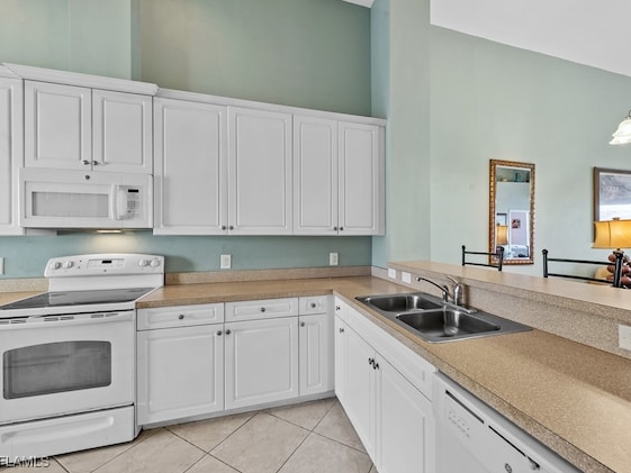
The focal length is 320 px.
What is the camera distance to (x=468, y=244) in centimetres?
371

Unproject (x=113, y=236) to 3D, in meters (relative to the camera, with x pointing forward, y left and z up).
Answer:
(2.52, 1.54, 0.00)

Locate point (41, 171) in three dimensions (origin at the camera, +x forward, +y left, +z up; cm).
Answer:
(211, 173, 41)

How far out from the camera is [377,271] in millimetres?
2974

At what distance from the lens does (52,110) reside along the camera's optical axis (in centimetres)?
213

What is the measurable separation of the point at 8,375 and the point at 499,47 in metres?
5.38

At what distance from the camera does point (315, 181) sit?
267 cm

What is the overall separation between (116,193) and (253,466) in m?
1.91

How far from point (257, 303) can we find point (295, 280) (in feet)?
2.15

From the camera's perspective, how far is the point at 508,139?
3857 mm

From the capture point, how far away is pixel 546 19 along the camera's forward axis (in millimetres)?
3237

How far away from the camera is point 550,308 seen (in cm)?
127

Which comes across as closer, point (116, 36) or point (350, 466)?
point (350, 466)

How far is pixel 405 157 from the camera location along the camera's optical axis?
2.76m

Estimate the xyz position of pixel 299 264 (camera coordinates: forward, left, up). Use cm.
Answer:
(295, 14, -26)

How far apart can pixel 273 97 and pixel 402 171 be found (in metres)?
1.34

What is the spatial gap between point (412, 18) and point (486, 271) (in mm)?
2281

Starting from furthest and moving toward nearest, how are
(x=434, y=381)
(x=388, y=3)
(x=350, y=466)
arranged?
(x=388, y=3)
(x=350, y=466)
(x=434, y=381)

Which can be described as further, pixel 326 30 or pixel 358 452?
pixel 326 30

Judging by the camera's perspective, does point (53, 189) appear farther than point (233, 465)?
Yes

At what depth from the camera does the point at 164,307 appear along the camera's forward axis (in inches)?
82.1

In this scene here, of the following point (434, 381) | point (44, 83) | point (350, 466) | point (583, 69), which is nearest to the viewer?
point (434, 381)

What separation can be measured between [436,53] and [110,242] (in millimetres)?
3827
